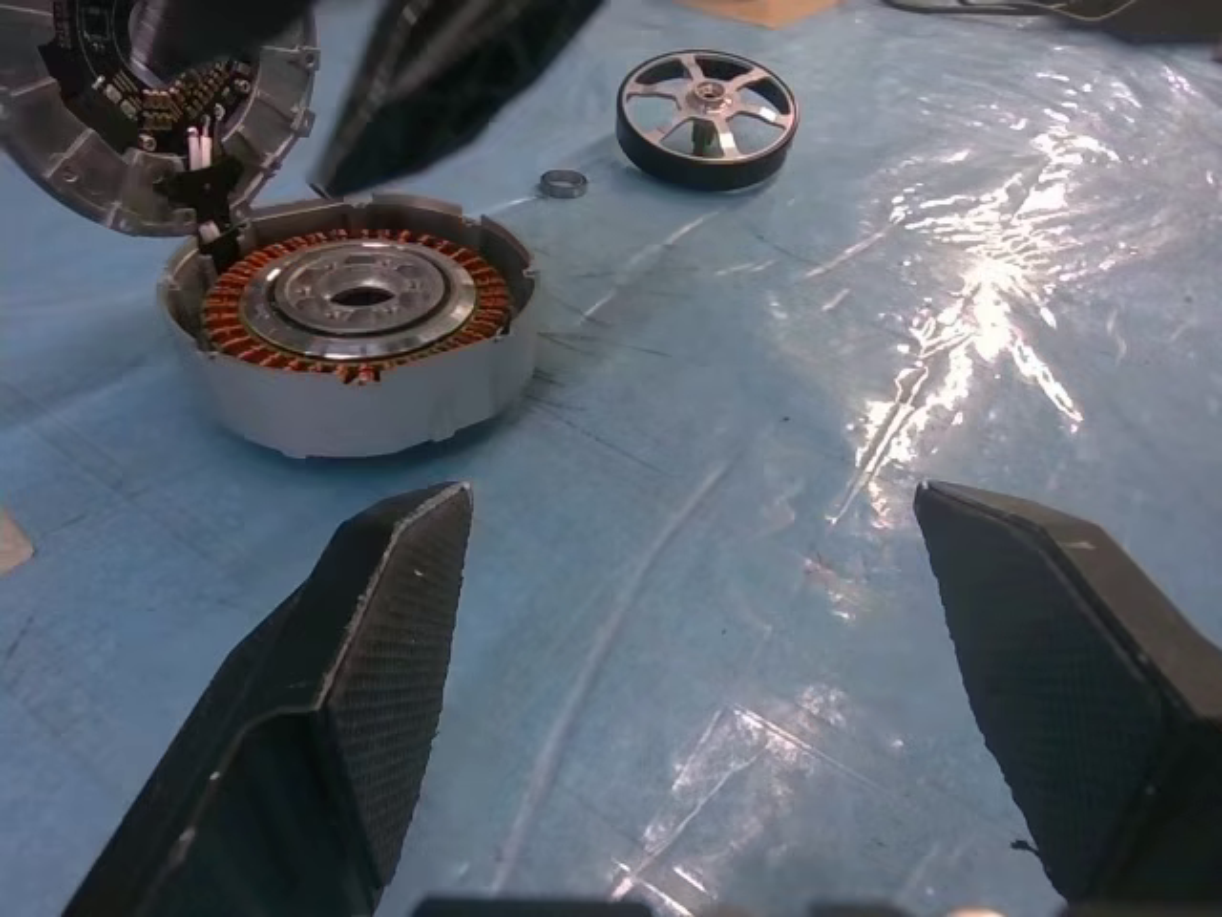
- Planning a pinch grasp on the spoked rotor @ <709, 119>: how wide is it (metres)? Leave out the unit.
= 0.081
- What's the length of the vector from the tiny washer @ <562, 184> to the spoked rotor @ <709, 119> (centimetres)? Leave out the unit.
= 7.3
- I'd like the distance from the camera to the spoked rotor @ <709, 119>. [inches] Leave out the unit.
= 13.0
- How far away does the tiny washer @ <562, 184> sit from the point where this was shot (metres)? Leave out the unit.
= 0.318
